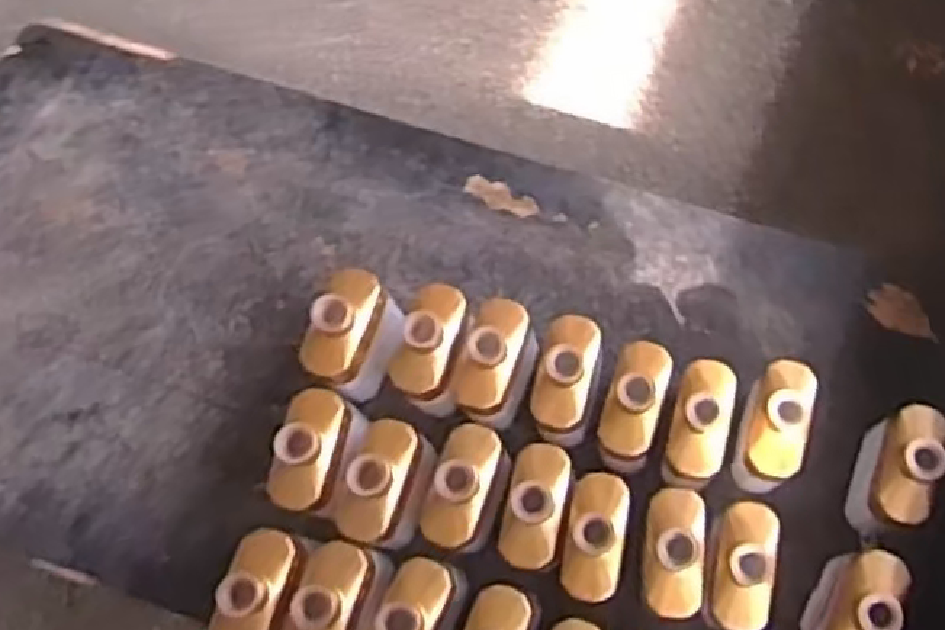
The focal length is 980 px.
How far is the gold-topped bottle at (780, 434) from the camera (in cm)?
102.2
